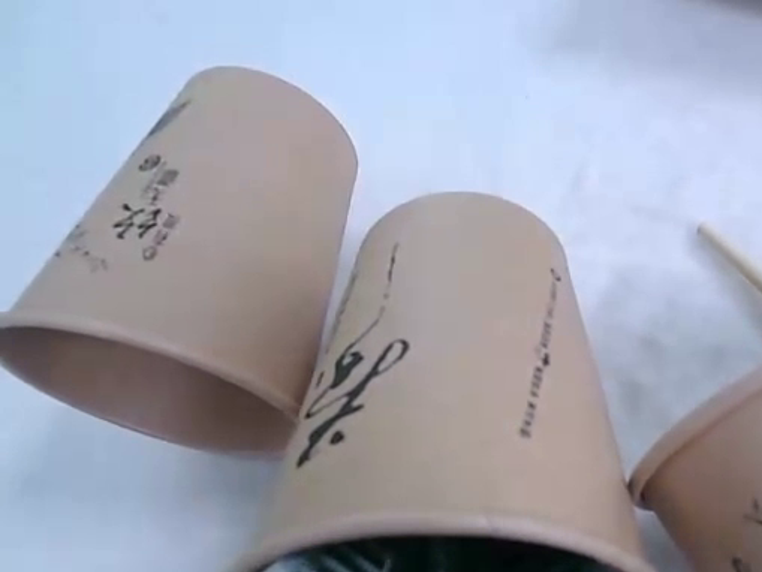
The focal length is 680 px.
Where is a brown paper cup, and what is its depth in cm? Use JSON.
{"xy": [171, 321], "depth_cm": 13.1}
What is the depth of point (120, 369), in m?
0.169
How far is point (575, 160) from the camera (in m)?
0.182
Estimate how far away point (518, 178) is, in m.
0.184
